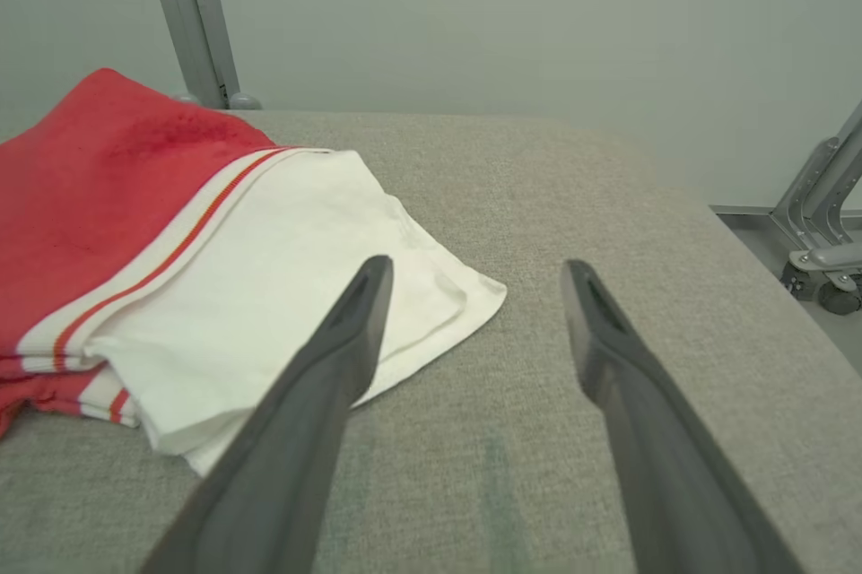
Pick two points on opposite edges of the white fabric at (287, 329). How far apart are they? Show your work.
Real size ≈ 13.1 cm
Edge pixels: (159, 451), (407, 216)
Size in the image = √((407 - 159)² + (451 - 216)²) = 342 px
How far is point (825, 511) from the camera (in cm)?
15.9
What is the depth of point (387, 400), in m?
0.162
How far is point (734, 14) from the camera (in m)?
0.616
